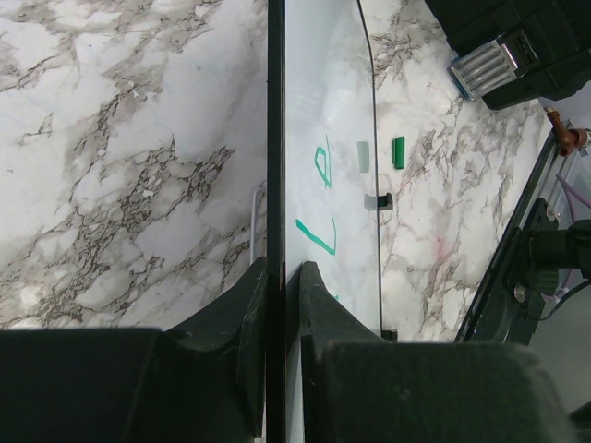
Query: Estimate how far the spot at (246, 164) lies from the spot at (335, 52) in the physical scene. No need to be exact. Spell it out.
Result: Fifteen centimetres.
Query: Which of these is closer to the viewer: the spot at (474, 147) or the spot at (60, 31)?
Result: The spot at (60, 31).
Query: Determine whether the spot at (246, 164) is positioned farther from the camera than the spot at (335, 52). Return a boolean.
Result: True
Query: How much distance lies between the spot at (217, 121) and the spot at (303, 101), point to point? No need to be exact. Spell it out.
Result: Twenty-one centimetres.
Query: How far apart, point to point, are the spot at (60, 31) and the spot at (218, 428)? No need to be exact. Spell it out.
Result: Thirty-four centimetres.
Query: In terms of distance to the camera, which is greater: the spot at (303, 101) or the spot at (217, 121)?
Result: The spot at (217, 121).
